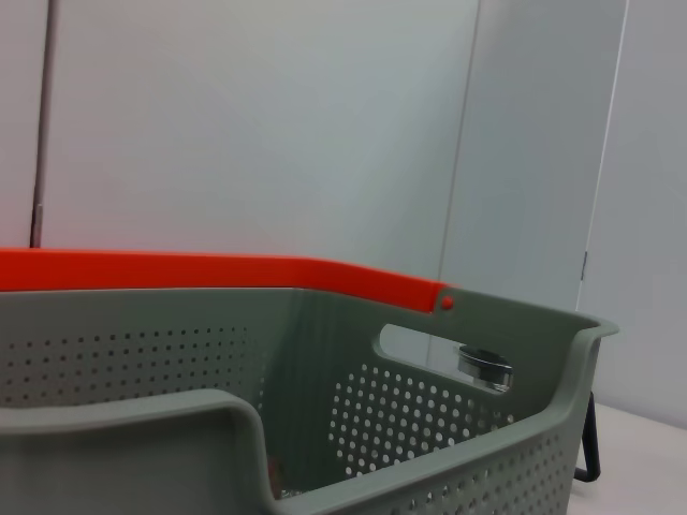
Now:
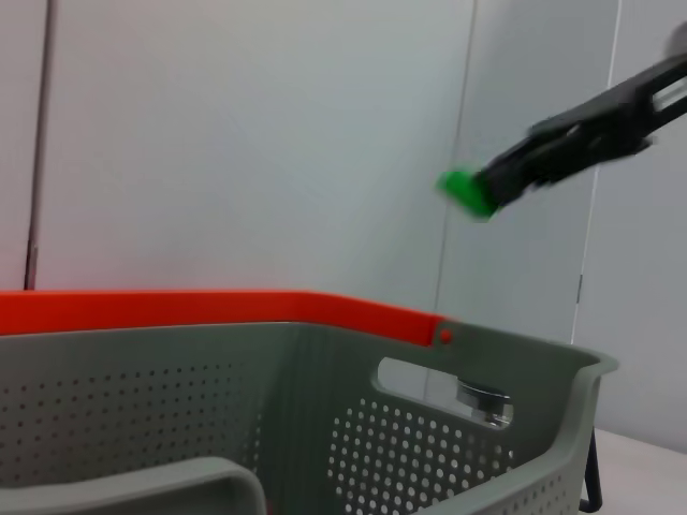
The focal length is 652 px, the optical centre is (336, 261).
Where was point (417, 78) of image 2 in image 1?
[423, 46]
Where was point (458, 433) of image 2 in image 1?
[458, 398]
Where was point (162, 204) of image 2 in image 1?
[166, 167]
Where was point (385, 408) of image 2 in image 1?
[387, 373]
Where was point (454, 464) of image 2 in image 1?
[453, 427]
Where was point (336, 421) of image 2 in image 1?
[338, 386]
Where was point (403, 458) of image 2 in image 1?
[402, 422]
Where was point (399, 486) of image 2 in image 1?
[399, 450]
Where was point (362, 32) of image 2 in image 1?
out of view
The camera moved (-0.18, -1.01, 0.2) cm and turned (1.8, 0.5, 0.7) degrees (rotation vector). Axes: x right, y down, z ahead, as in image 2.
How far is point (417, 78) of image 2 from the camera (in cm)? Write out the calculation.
Match in image 1: (423, 46)
Lens distortion: small
Without the rotation = (423, 46) rotated by (-1.8, -0.5, -0.7) degrees = (414, 68)
Disparity in y = 68 - 78 = -10 px
Pixels from centre = 68 - 261 = -193 px
Depth = (focal length * move down - pixels from centre * move ahead) / disparity = (652 * (-1.01) - (-193) * 0.2) / (-10) = (-658.52 - (-38.6)) / (-10) = -619.92 / (-10) = 62.0 cm
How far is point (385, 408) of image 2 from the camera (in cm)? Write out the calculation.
Match in image 1: (387, 373)
Lens distortion: small
Without the rotation = (387, 373) rotated by (-1.8, -0.5, -0.7) degrees = (383, 394)
Disparity in y = 394 - 408 = -14 px
Pixels from centre = 394 - 261 = 133 px
Depth = (focal length * move down - pixels from centre * move ahead) / disparity = (652 * (-1.01) - 133 * 0.2) / (-14) = (-658.52 - 26.6) / (-14) = -685.12 / (-14) = 48.9 cm
